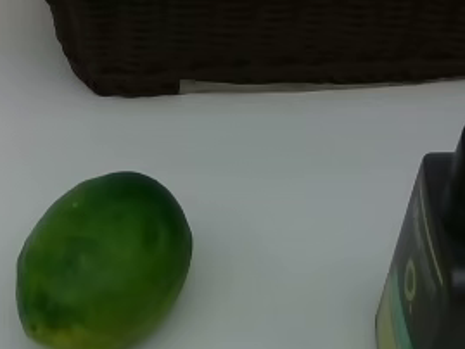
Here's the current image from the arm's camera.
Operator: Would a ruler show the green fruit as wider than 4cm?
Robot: Yep.
